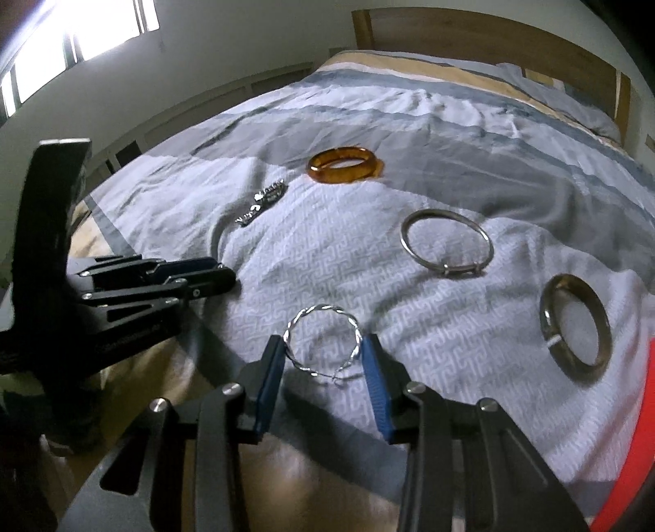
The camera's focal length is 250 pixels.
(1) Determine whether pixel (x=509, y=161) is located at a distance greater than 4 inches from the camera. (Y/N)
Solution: Y
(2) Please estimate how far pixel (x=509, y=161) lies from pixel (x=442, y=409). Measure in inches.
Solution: ~12.2 inches
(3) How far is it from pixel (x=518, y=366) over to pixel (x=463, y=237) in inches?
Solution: ~3.8 inches
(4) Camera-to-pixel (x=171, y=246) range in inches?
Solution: ~8.0 inches
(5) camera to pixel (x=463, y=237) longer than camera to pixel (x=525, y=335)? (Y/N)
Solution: Y
